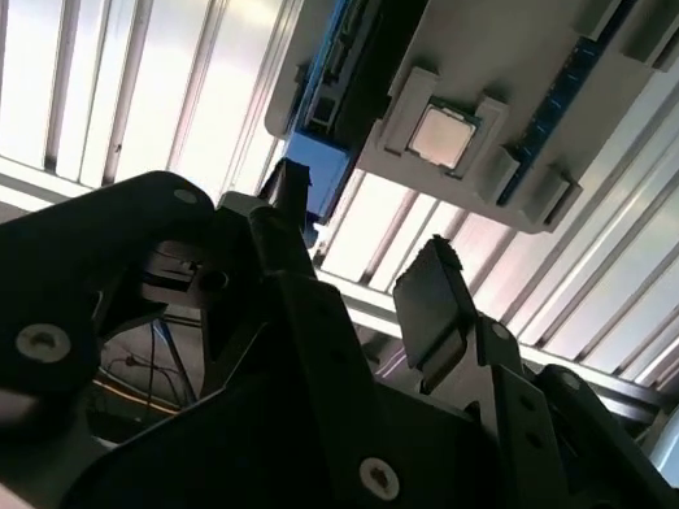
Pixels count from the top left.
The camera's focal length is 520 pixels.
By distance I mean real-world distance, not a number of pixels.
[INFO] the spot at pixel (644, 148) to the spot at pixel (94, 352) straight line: 37.0 centimeters
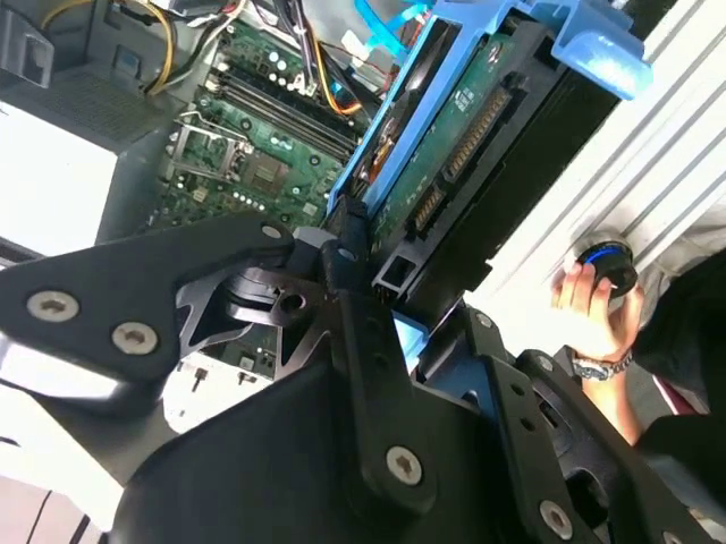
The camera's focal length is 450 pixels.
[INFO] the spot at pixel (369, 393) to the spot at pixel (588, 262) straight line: 49.7 centimeters
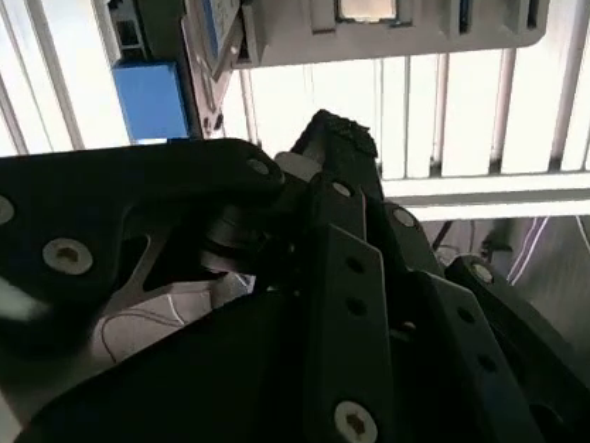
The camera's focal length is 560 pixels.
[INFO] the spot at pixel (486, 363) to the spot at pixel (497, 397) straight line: 0.9 centimeters
